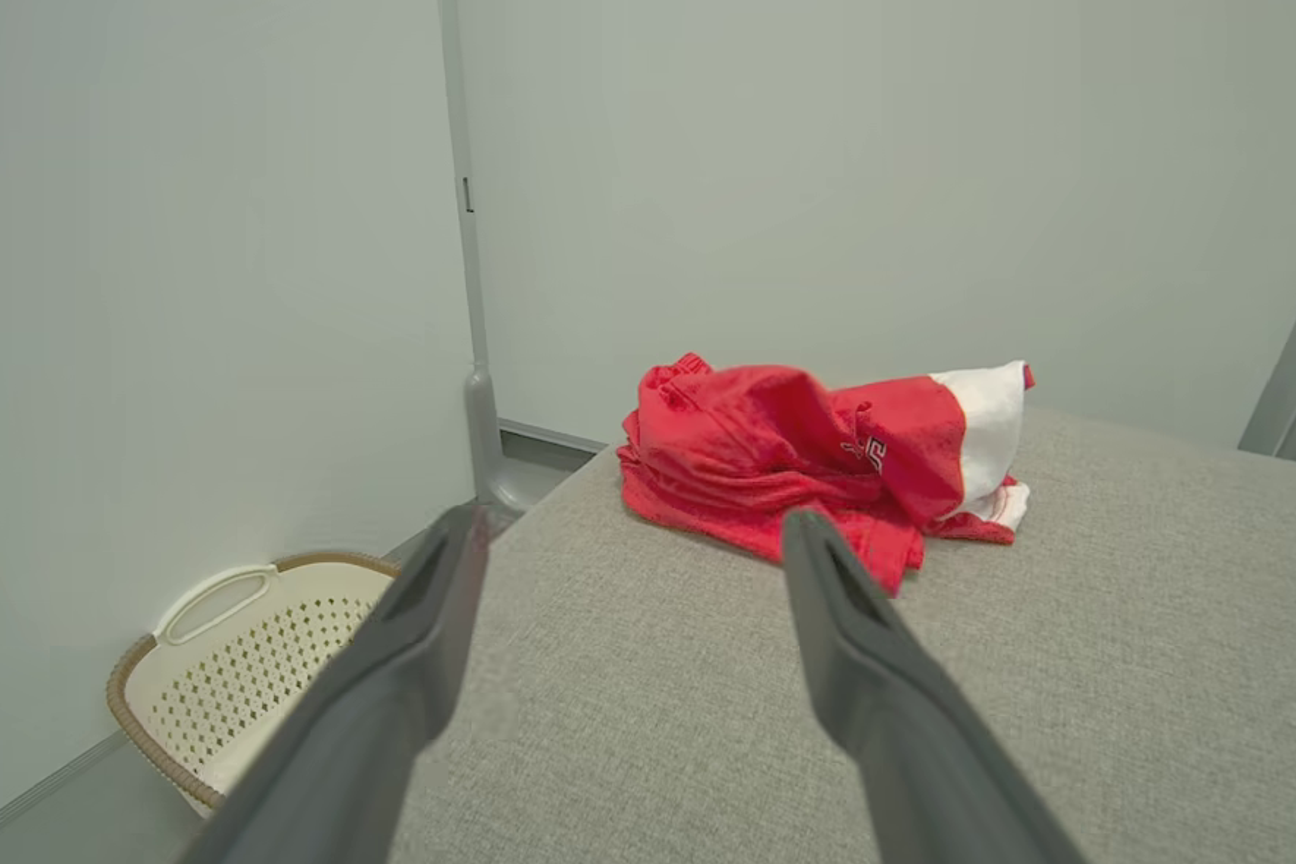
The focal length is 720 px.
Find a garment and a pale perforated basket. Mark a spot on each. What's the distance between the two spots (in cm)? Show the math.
Garment: at (751, 445), depth ≈ 33.5 cm
Pale perforated basket: at (205, 687), depth ≈ 61.8 cm
Difference in the image plane ≈ 46.3 cm
Depth difference = 61.8 - 33.5 = 28.3 cm
Straight-line distance = sqrt(difference in the image plane^2 + depth difference^2) = sqrt(46.3^2 + 28.3^2) = 54.3 cm
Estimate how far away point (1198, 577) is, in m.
0.320
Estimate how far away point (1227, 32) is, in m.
0.578
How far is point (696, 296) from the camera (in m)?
0.904
